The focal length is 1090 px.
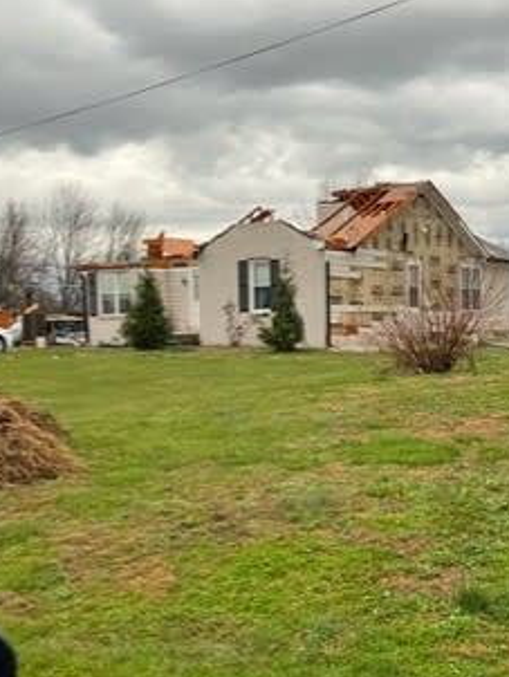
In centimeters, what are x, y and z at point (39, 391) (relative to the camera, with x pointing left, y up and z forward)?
(415, -104, 2124)

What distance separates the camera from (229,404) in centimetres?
1484

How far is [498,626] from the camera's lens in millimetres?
4943

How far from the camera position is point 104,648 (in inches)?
207

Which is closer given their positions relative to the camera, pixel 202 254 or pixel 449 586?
pixel 449 586

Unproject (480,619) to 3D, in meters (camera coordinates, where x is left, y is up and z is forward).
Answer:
(-1.07, -1.34, 5.04)

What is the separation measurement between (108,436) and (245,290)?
25213 mm

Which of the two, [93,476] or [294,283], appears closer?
[93,476]

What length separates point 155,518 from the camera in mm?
7631

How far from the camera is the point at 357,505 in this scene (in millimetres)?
7397

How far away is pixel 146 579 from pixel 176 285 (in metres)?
35.1

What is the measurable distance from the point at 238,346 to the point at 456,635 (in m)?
32.0

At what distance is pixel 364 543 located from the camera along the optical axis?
6.48 m

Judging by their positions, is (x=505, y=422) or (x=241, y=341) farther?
(x=241, y=341)

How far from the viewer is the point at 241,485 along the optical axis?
846 centimetres

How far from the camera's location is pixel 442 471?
327 inches

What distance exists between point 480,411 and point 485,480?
3.92 m

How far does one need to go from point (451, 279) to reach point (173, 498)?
32.2m

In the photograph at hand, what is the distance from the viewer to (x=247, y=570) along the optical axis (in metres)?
6.23

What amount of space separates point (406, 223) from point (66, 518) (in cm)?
3033

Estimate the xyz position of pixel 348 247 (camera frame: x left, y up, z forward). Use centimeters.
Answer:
(-302, 288, 3489)

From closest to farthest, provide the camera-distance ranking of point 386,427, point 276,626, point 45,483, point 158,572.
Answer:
point 276,626 < point 158,572 < point 45,483 < point 386,427

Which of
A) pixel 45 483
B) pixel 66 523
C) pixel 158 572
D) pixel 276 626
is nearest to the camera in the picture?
pixel 276 626
